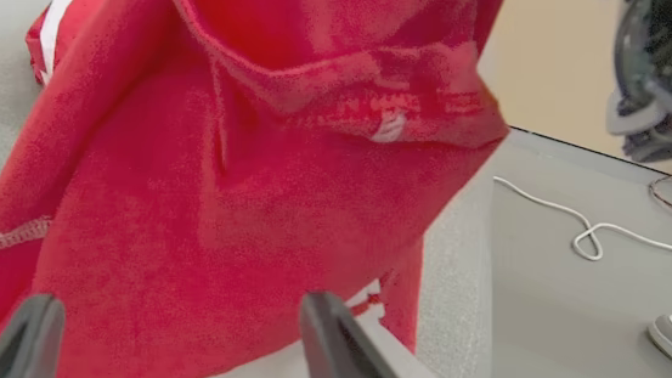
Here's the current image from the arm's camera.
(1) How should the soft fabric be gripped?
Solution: Pinch a fold gently
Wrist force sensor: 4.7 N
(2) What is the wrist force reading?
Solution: 4.7 N
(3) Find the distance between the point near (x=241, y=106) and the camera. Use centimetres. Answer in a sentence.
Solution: The estimated depth of the point near (x=241, y=106) from the camera is 16.7 centimetres.
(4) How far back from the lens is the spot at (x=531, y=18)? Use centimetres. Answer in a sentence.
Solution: Seen from the camera, the spot at (x=531, y=18) lies at a depth of 146.0 centimetres.
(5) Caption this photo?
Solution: Red garment near a robot gripper
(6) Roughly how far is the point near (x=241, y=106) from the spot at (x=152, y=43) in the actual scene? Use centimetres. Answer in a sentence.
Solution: Going straight from the point near (x=241, y=106) to the spot at (x=152, y=43) covers 3.2 centimetres.
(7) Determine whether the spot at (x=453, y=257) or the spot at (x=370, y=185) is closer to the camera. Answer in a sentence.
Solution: The nearer to the camera, of the spot at (x=453, y=257) and the spot at (x=370, y=185), is the spot at (x=370, y=185).
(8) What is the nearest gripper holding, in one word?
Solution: Nothing
